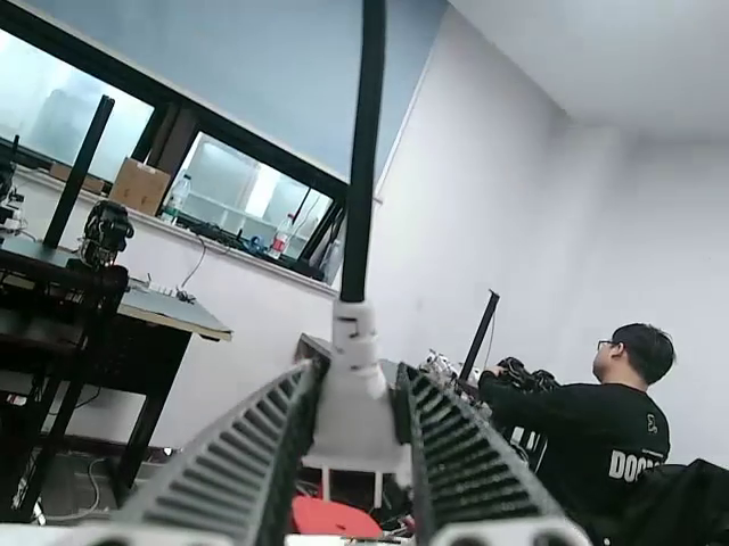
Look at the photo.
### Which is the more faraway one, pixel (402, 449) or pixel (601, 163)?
Pixel (601, 163) sits farther back.

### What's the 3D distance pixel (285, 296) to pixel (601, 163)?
171 cm

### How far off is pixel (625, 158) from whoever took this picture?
Around 257 cm.

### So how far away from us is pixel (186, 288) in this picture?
Maybe 187 cm.

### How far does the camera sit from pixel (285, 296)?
Around 205 cm.

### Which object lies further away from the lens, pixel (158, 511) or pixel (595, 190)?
Pixel (595, 190) is further.

